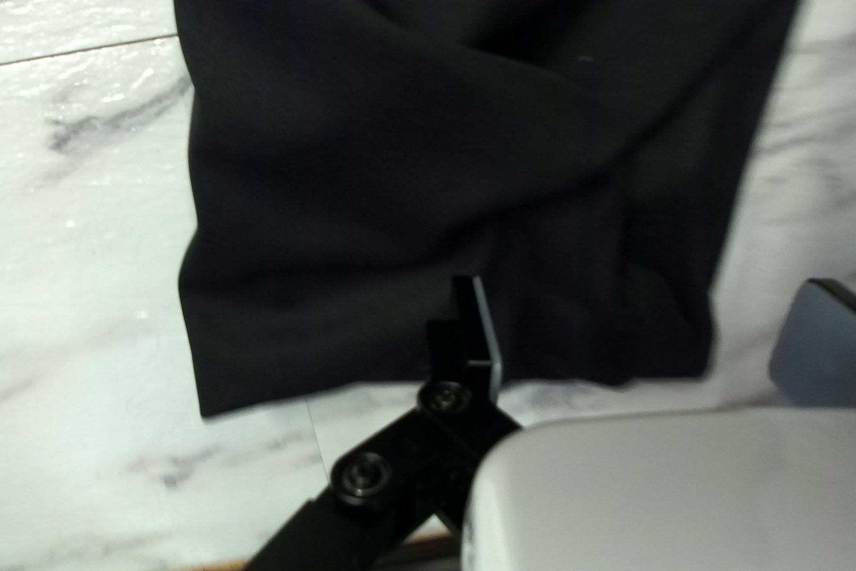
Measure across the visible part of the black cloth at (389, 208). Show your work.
Physical size ≈ 22.1 cm
Opposite edges: (196, 208), (731, 208)
Size in the image = 731 - 196 = 535 px
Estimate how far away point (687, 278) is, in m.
0.247
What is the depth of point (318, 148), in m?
0.198
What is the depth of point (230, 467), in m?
0.289
